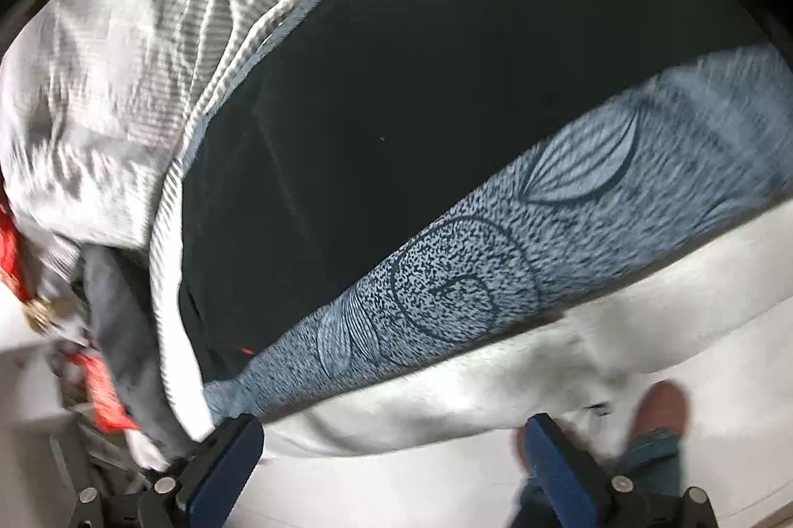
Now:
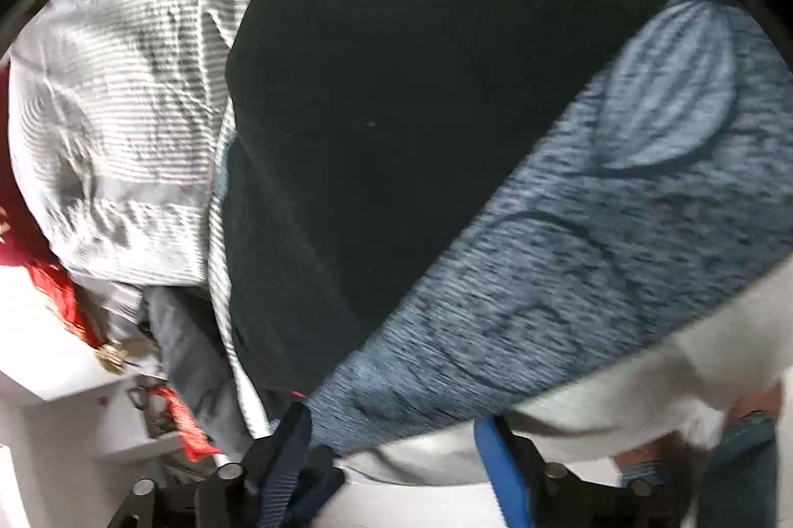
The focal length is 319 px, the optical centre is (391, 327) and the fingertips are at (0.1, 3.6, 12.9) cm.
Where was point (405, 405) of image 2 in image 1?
[358, 352]
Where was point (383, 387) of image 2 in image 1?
[343, 334]
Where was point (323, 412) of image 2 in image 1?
[276, 362]
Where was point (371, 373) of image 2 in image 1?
[335, 320]
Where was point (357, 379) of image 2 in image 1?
[321, 327]
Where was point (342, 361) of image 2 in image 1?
[309, 315]
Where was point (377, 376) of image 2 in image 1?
[340, 323]
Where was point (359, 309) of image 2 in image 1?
[331, 271]
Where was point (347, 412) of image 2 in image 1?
[302, 360]
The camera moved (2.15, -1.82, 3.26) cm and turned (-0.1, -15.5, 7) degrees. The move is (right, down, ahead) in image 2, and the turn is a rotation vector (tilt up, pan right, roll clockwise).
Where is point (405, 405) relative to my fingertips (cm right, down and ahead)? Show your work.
Match in image 1: (358, 352)
Lens distortion: small
Without the rotation = (358, 352) rotated by (0.1, 15.5, -7) degrees = (448, 350)
Disparity in y = 350 - 405 = -55 px
Pixels from centre = 350 - 327 = 23 px
Depth = (focal length * move down - pixels from centre * move ahead) / disparity = (319 * (-1.82) - 23 * 3.26) / (-55) = (-580.58 - 74.98) / (-55) = -655.56 / (-55) = 11.9 cm
Right of the camera = (x - centre x) * depth / focal length = (405 - 391) * 11.9 / 319 = 0.5 cm
Down from the camera = (y - centre y) * depth / focal length = (405 - 327) * 11.9 / 319 = 2.9 cm
From the fingertips = (right, down, depth) - fingertips = (0.5, 2.9, 11.9) - (0.1, 3.6, 12.9) = (0.4, -0.7, -1.0) cm
Between the fingers? yes
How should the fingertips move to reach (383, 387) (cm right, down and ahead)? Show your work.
Match in image 1: (343, 334)
Lens distortion: small
Without the rotation = (343, 334) rotated by (0.1, 15.5, -7) degrees = (431, 334)
Disparity in y = 334 - 387 = -53 px
Pixels from centre = 334 - 327 = 7 px
Depth = (focal length * move down - pixels from centre * move ahead) / disparity = (319 * (-1.82) - 7 * 3.26) / (-53) = (-580.58 - 22.82) / (-53) = -603.4 / (-53) = 11.4 cm
Right of the camera = (x - centre x) * depth / focal length = (383 - 391) * 11.4 / 319 = -0.3 cm
Down from the camera = (y - centre y) * depth / focal length = (387 - 327) * 11.4 / 319 = 2.1 cm
From the fingertips = (right, down, depth) - fingertips = (-0.3, 2.1, 11.4) - (0.1, 3.6, 12.9) = (-0.4, -1.5, -1.5) cm
Between the fingers? maybe
